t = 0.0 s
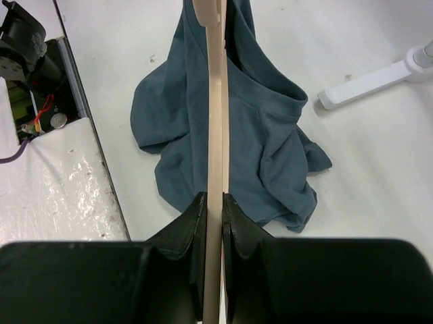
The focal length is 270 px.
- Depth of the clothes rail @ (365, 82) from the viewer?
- 43.7 cm
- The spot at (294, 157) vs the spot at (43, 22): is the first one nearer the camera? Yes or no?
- yes
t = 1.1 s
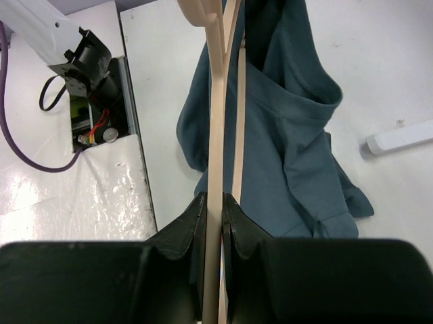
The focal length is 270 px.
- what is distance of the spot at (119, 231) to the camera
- 44.0 cm
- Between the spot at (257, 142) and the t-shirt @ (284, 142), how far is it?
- 3.3 cm
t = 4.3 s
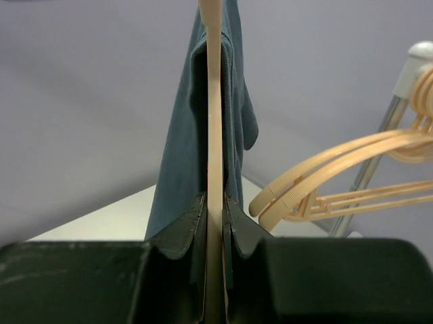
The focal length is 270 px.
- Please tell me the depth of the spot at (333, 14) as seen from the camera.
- 54.0 cm
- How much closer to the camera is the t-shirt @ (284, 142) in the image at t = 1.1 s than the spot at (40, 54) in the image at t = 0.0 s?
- 7.2 cm
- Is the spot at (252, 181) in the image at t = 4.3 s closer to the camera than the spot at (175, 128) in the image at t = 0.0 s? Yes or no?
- no
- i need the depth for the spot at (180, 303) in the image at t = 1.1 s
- 6.2 cm
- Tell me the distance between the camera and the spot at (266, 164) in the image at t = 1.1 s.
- 34.2 cm
